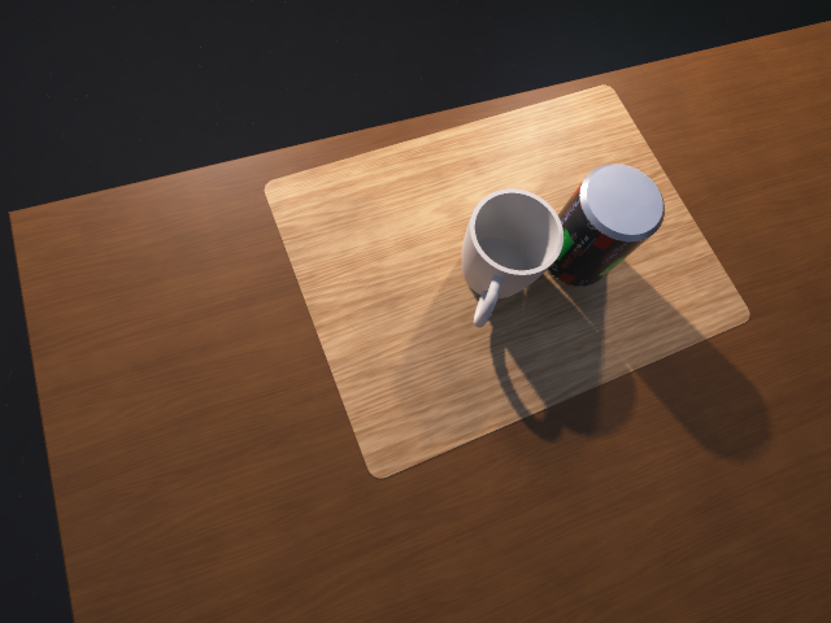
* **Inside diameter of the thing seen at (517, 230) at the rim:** 74 millimeters
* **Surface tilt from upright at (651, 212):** 90 degrees
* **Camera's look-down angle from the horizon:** 71 degrees
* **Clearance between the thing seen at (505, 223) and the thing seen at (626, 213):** 9 millimeters
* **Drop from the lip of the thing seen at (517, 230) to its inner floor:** 75 millimeters
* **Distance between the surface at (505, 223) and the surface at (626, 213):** 116 millimeters
